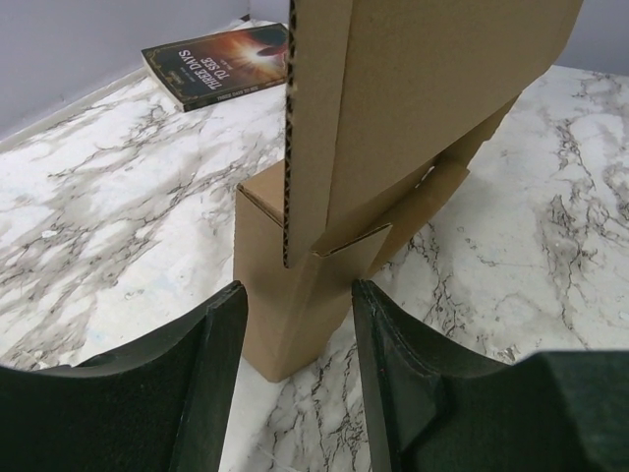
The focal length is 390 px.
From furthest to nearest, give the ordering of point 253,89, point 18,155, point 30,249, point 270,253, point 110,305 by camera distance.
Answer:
1. point 253,89
2. point 18,155
3. point 30,249
4. point 110,305
5. point 270,253

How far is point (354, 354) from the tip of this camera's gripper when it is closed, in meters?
0.091

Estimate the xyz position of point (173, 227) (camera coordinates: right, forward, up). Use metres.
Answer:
(-0.112, 0.298, 0.010)

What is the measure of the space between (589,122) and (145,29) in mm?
563

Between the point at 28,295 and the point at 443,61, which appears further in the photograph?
the point at 28,295

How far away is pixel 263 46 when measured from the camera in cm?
52.9

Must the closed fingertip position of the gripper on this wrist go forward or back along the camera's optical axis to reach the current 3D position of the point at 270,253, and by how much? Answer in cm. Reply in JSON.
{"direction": "back", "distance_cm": 1.8}

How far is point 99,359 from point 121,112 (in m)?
0.430

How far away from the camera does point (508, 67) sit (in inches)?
6.28

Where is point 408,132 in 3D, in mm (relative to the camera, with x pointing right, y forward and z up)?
(27, 114, 32)

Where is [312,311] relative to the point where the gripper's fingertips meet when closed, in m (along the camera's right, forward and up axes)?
(0.005, 0.004, -0.009)

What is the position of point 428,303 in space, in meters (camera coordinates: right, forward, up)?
(0.071, 0.246, -0.040)

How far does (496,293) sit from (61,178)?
37.3 cm

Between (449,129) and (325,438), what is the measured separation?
0.154 m

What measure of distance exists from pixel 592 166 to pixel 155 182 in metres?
0.394

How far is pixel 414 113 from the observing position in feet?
0.361

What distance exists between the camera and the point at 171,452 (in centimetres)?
7.2

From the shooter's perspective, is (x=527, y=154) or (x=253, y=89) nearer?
(x=527, y=154)

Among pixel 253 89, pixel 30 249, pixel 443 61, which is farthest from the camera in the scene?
pixel 253 89

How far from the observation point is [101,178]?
1.130 feet

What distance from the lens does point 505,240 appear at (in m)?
0.285

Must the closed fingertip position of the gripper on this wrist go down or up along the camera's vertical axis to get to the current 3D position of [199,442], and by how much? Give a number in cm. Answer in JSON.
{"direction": "down", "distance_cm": 2.8}

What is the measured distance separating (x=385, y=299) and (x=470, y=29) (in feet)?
0.280

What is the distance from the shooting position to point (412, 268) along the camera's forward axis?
0.874ft

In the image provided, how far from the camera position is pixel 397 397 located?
0.074 metres

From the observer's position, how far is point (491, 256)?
0.898 ft

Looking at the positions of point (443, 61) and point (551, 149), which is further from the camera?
point (551, 149)
